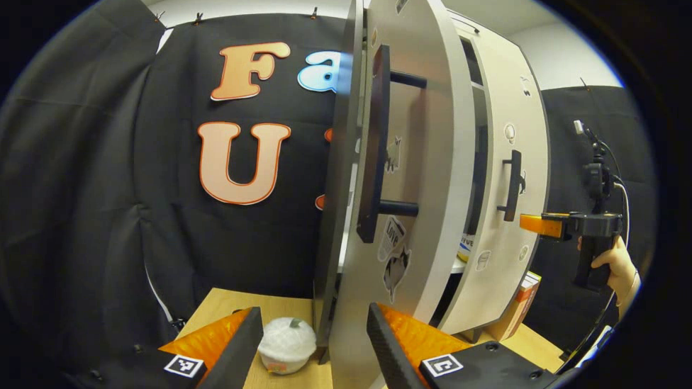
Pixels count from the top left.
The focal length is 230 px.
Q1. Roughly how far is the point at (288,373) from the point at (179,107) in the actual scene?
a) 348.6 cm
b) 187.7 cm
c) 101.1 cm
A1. c)

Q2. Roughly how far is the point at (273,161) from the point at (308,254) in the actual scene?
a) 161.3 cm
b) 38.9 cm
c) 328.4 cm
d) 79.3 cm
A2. b)

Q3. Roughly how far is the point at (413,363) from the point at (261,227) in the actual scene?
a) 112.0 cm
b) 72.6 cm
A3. b)

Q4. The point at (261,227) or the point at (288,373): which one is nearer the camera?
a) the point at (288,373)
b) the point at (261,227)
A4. a)

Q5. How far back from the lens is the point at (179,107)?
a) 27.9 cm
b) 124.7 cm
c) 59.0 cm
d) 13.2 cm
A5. c)

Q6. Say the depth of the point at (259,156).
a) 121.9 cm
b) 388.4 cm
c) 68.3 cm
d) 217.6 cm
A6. c)

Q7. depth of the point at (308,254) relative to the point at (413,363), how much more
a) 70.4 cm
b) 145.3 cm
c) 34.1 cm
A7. a)

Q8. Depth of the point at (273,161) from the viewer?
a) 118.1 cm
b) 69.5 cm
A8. b)

